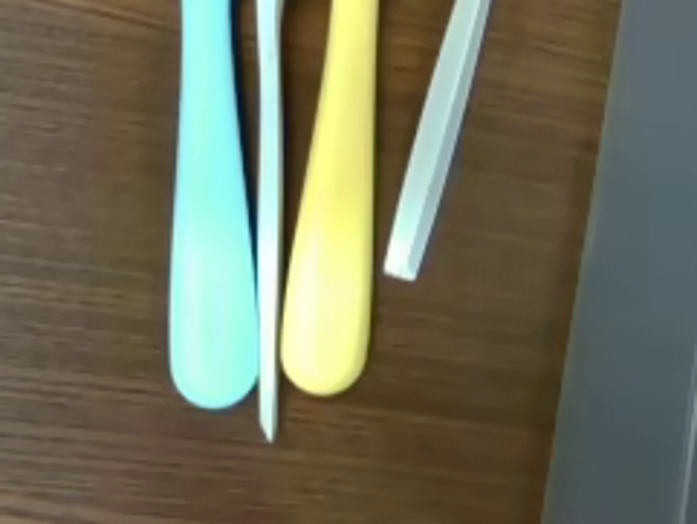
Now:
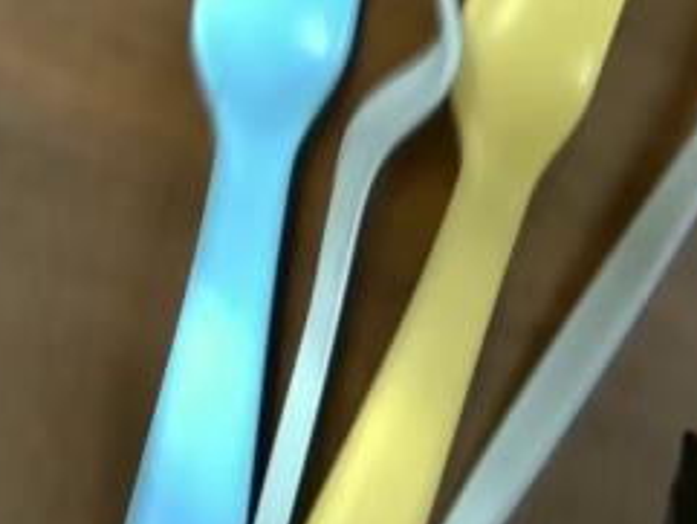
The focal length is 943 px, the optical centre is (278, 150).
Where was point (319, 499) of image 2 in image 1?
[298, 229]
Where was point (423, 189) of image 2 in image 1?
[315, 17]
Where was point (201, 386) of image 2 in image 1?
[202, 155]
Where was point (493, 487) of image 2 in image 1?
[412, 207]
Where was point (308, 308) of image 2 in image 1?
[260, 102]
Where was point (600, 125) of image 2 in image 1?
out of view
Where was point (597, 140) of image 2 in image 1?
out of view
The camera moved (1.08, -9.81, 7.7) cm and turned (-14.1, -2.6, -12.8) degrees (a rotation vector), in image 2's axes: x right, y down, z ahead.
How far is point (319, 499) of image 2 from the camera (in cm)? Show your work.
Match in image 1: (298, 229)
Lens distortion: small
Corrected for the turn = (298, 229) rotated by (14.1, 2.6, 12.8) degrees = (349, 5)
Shift in y = 5 - 499 = -494 px
Pixels from centre = 5 - 150 = -145 px
Depth = (focal length * move down - pixels from centre * move ahead) / shift = (943 * (-9.81) - (-145) * 7.7) / (-494) = (-9250.83 - (-1116.5)) / (-494) = -8134.33 / (-494) = 16.5 cm
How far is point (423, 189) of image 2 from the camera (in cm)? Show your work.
Match in image 1: (315, 17)
Lens distortion: small
Corrected for the turn = (315, 17) rotated by (14.1, 2.6, 12.8) degrees = (420, -215)
Shift in y = -215 - 189 = -404 px
Pixels from centre = -215 - 150 = -365 px
Depth = (focal length * move down - pixels from centre * move ahead) / shift = (943 * (-9.81) - (-365) * 7.7) / (-404) = (-9250.83 - (-2810.5)) / (-404) = -6440.33 / (-404) = 15.9 cm
